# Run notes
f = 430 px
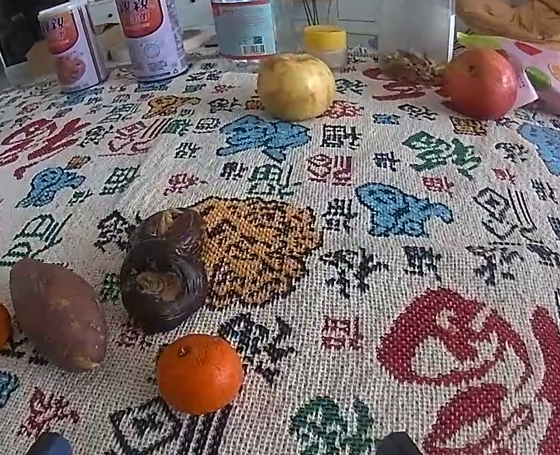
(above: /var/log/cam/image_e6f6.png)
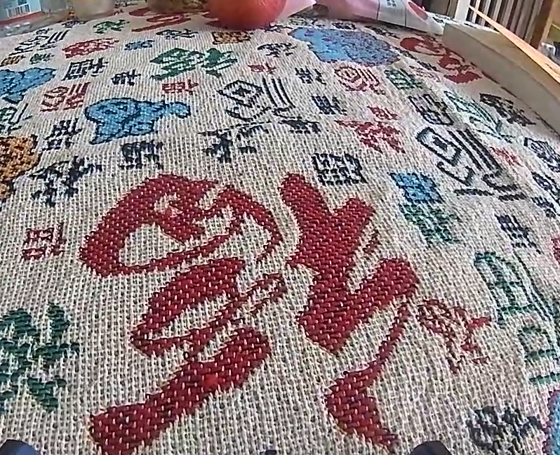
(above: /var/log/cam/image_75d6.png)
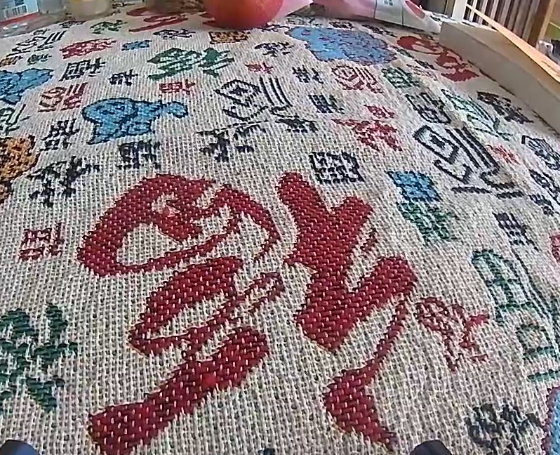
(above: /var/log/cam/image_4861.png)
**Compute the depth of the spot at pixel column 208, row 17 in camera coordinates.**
around 0.384 meters

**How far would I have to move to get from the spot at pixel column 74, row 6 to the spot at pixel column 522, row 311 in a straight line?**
around 0.464 meters

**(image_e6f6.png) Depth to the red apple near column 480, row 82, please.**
around 0.331 meters

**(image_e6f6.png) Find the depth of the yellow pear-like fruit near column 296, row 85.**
around 0.327 meters

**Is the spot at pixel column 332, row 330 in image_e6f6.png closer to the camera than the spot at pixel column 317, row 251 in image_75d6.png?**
no

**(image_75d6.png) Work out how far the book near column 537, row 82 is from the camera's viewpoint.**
around 0.305 meters

